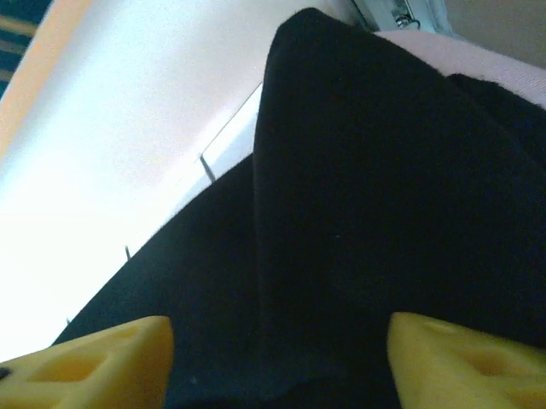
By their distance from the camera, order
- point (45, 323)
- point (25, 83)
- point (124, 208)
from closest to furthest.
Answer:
point (25, 83)
point (124, 208)
point (45, 323)

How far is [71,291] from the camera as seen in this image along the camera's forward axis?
0.270 meters

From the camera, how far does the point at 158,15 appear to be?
16.1cm

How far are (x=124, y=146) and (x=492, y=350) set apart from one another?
20.1cm

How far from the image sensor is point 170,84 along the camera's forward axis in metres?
0.188

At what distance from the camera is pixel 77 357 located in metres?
0.070

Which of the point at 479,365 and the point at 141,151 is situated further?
the point at 141,151

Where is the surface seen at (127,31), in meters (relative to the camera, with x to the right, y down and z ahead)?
(-0.070, -0.085, 0.160)

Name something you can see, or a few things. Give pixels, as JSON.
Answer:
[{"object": "black t-shirt", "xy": [358, 213]}]

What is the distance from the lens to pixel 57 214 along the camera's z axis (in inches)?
8.41

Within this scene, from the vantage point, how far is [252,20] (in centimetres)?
18.3

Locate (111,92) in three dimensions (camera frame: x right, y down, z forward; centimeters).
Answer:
(-8.5, -6.1, 17.6)

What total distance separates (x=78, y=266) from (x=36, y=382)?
22.1 centimetres

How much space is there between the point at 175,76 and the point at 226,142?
51mm

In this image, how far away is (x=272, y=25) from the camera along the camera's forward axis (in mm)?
190

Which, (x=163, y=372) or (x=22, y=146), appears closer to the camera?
(x=163, y=372)

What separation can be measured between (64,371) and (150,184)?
0.568ft

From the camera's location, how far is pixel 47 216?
21.1 centimetres
